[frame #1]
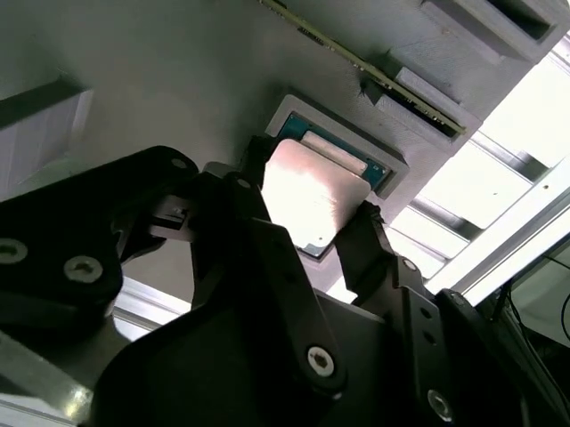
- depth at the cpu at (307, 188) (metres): 0.144
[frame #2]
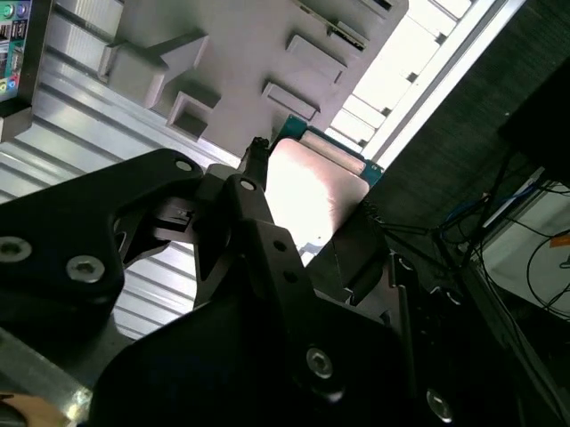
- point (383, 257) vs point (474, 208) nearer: point (383, 257)
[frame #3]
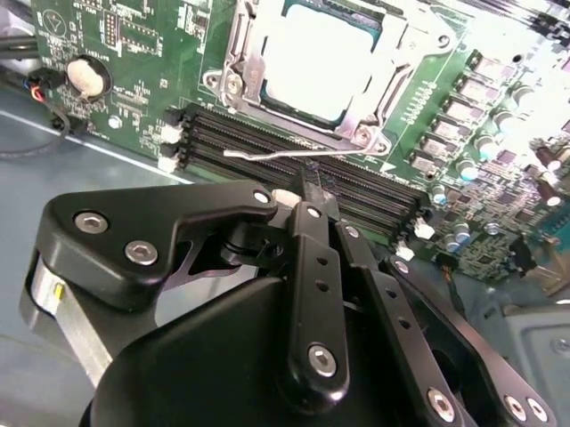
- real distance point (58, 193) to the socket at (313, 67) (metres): 0.144
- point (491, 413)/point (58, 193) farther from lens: point (58, 193)
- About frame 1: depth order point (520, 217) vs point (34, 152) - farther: point (520, 217)
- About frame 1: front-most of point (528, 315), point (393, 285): point (393, 285)
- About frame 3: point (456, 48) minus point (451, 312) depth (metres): 0.046
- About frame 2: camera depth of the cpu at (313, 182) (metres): 0.141
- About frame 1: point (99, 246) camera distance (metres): 0.070
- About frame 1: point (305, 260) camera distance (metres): 0.167
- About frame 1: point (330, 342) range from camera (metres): 0.067
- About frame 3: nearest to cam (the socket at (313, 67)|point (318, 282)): point (318, 282)
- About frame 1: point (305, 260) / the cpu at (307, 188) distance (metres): 0.040
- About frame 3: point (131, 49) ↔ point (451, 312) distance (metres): 0.185
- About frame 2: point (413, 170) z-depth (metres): 1.291
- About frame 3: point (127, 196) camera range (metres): 0.084
